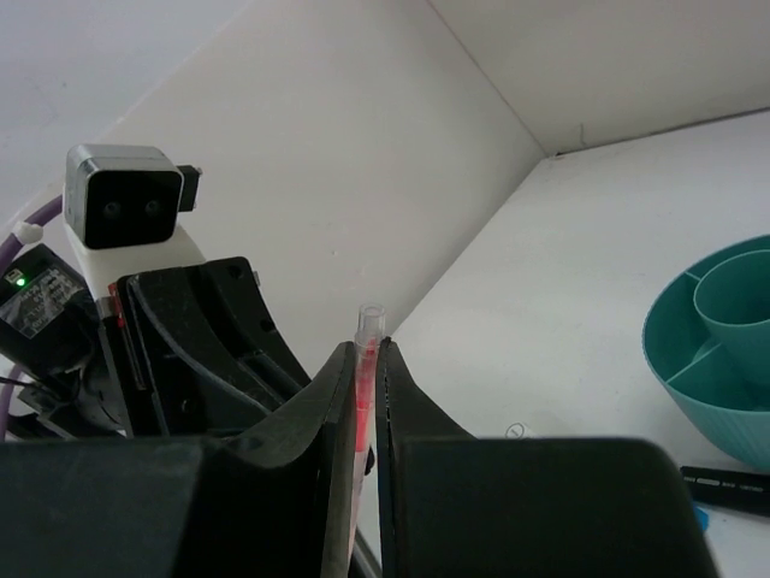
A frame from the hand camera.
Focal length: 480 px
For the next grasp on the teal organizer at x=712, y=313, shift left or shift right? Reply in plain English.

My answer: right.

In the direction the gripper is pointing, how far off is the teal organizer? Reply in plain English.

4.1 inches or so.

